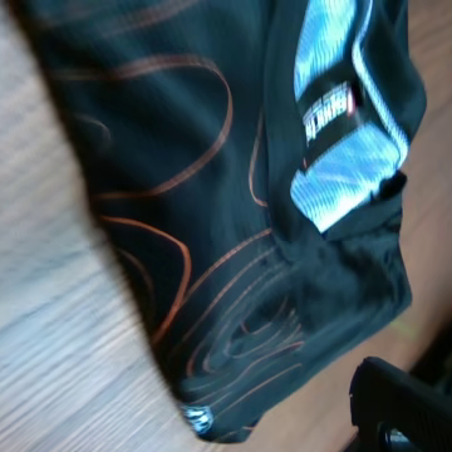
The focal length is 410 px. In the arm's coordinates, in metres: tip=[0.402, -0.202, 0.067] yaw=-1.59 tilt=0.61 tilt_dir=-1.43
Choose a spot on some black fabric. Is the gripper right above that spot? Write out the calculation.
Black fabric: pixel (265, 294)
Spot straight below the gripper: (52, 253)
Offset right in the picture ≈ 0.091 m
Offset up in the picture ≈ -0.033 m
Picture right, in the arm's axes = (cos(yaw), sin(yaw)) = (cos(-1.59), sin(-1.59)) = (-0.019, -1.000)
Picture up, in the arm's axes = (-sin(yaw), cos(yaw)) = (1.000, -0.019)
Move = offset right · picture right + offset up · picture up = 0.091 · (-0.019, -1.000) + (-0.033) · (1.000, -0.019) = (-0.035, -0.090) m
Goal = tip + move = (0.402, -0.202) + (-0.035, -0.090) = (0.367, -0.292) m
Distance to move = √((-0.035)² + (-0.090)²) = 0.097 m
Lined up (within 0.02 m)? 0.097 ≥ 0.02, so no
